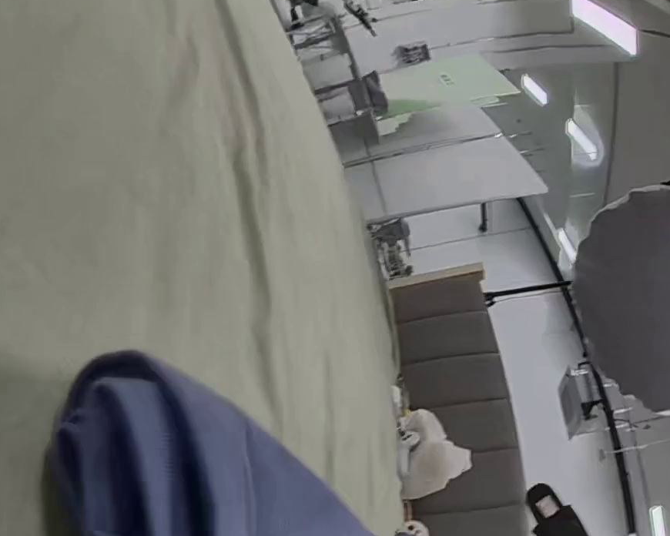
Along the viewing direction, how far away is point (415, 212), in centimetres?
315.4
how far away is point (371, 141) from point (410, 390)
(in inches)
125.0
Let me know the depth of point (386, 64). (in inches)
222.0
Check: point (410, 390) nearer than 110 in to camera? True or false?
true
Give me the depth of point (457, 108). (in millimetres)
4219
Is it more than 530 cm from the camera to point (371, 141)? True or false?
false
